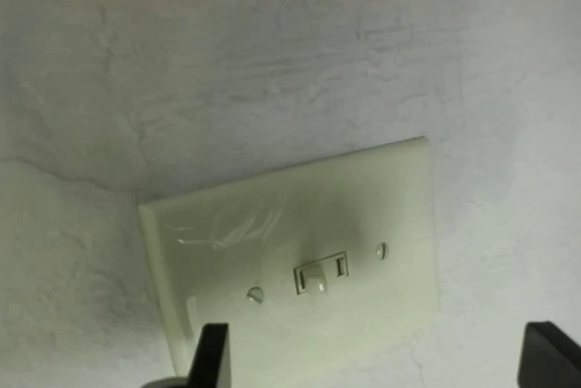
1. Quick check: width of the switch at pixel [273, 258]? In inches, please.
About 3.2in.
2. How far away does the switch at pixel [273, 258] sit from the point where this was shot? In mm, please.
About 196mm.
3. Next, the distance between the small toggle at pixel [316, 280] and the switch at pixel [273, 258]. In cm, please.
About 2.2cm.
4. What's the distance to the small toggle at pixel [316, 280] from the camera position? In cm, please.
About 20.8cm.
